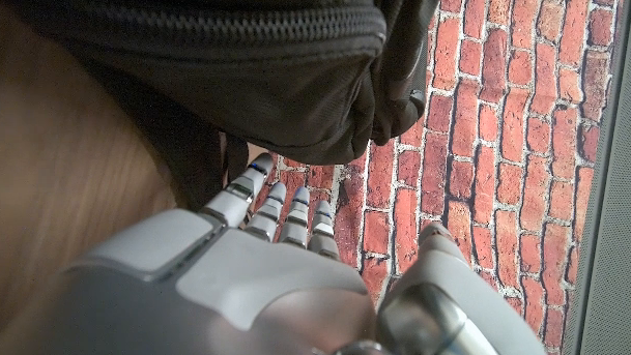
Not the pixel distance, the real one: how far is the point at (399, 33) from the point at (367, 248)? Answer in a sentence.
The point at (399, 33) and the point at (367, 248) sit about 0.435m from each other.
what is distance of the point at (63, 96) to the camera
Answer in a sentence.
From the look of it, the point at (63, 96) is 0.104m from the camera.
For this image, is the camera closer to the point at (144, 7) or not, when compared with the point at (367, 248)? Write 1 for yes and 0 for no.
1
